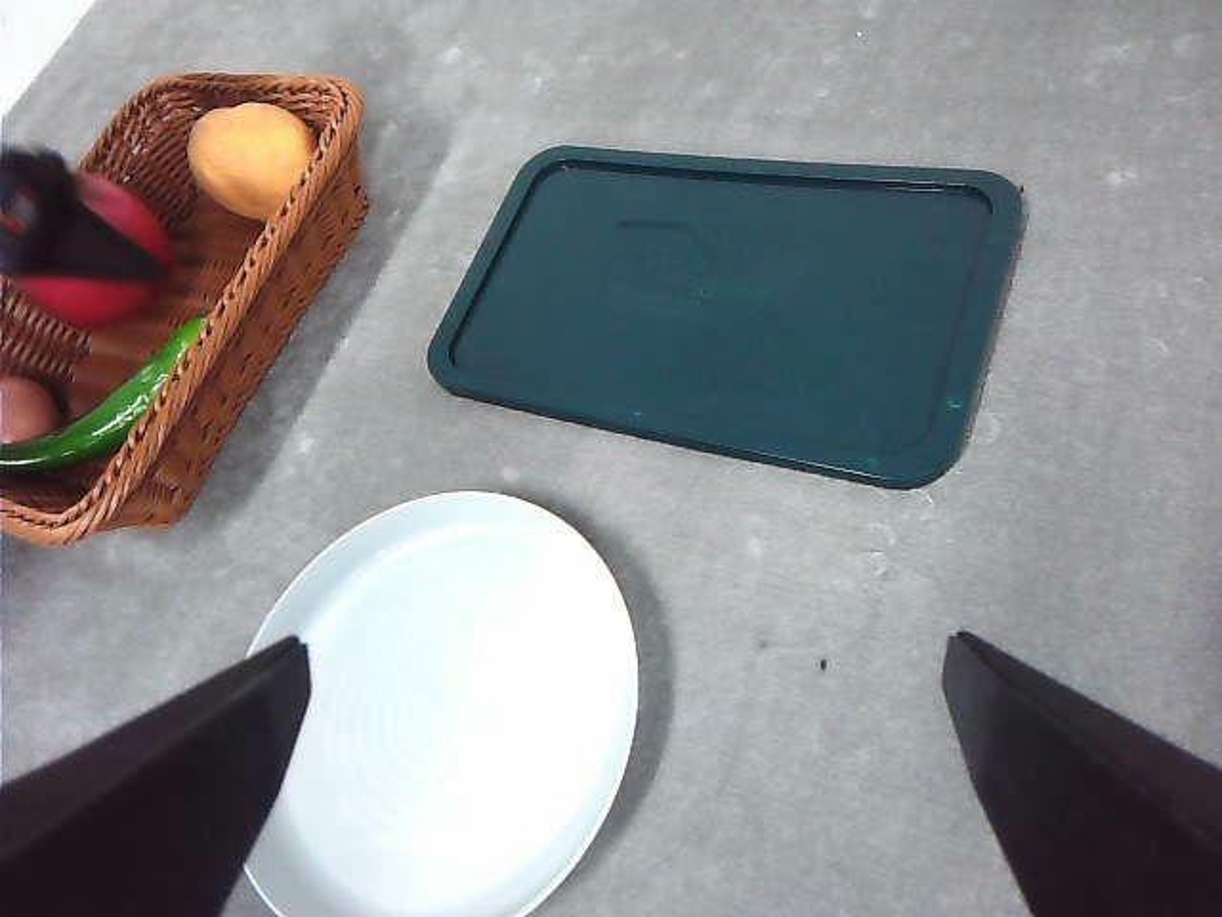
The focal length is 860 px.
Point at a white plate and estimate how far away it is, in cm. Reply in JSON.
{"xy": [451, 782], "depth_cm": 34.5}
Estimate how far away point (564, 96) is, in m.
0.520
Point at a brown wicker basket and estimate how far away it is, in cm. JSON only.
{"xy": [252, 276], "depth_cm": 43.1}
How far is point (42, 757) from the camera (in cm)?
41.4
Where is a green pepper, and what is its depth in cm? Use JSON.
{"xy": [96, 434], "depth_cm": 44.9}
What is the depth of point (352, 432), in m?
0.450
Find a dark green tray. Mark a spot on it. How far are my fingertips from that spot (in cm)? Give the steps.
Where the fingertips would meet: pixel (633, 662), depth ≈ 12.3 cm
Dark green tray: pixel (787, 314), depth ≈ 39.8 cm
Forward = object depth − fingertip depth = 39.8 − 12.3 = 27.5 cm
Right of the fingertips ≈ 7.4 cm
Down from the fingertips ≈ -9.5 cm
Total distance = √(forward² + right² + down²) = √(27.5² + 7.4² + (-9.5)²) = 30.0 cm
